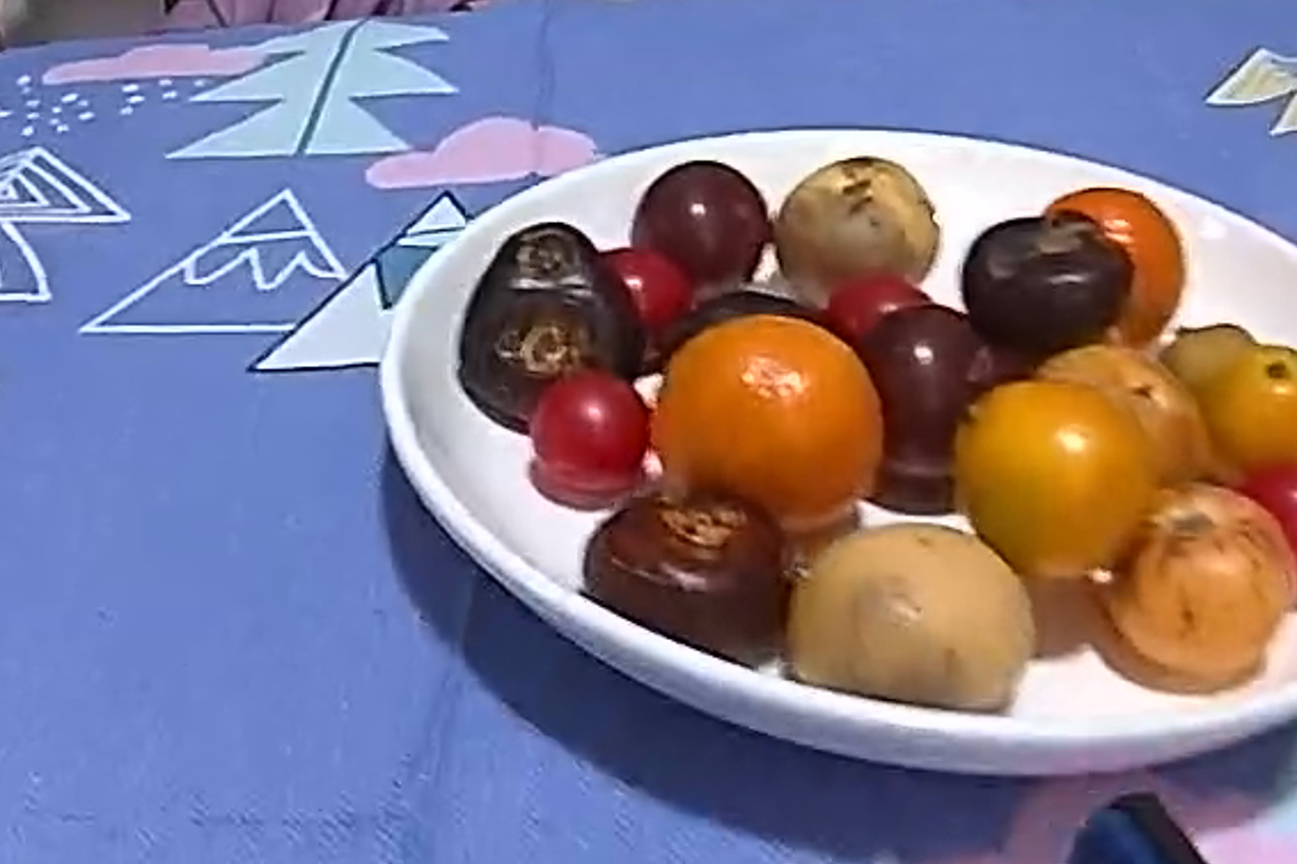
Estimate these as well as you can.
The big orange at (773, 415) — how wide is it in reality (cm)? I'd put it at 4.6 centimetres.
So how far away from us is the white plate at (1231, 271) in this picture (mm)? The depth is 360 millimetres.
